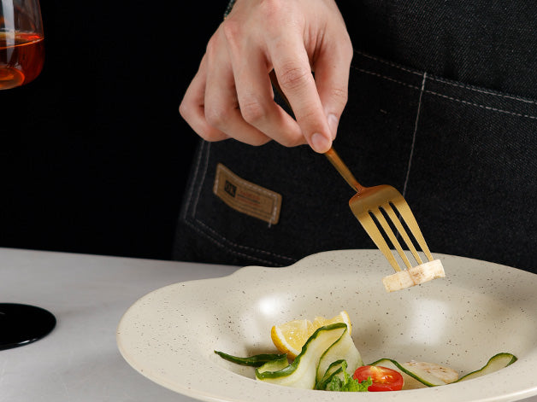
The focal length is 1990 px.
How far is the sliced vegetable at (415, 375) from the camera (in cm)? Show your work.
Opposite edges: (373, 365), (458, 373)
Physical size ≈ 4.7 cm
Size in pixels = √((458 − 373)² + (373 − 365)²) = 85 px
Depth = focal length × physical size ÷ size in pixels = 1990 × 4.7 ÷ 85 = 110.0 cm
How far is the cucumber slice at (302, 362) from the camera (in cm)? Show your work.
Opposite edges: (259, 380), (345, 324)
Physical size ≈ 5.5 cm
Size in pixels = √((345 − 259)² + (380 − 324)²) = 103 px
Depth = focal length × physical size ÷ size in pixels = 1990 × 5.5 ÷ 103 = 106.3 cm
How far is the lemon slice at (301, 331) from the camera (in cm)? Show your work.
Opposite edges: (273, 345), (350, 323)
Physical size ≈ 4.5 cm
Size in pixels = √((350 − 273)² + (345 − 323)²) = 80 px
Depth = focal length × physical size ÷ size in pixels = 1990 × 4.5 ÷ 80 = 111.9 cm
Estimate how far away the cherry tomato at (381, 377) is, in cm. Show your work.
Opposite edges: (353, 378), (403, 380)
Physical size ≈ 2.7 cm
Size in pixels = √((403 − 353)² + (380 − 378)²) = 50 px
Depth = focal length × physical size ÷ size in pixels = 1990 × 2.7 ÷ 50 = 107.5 cm
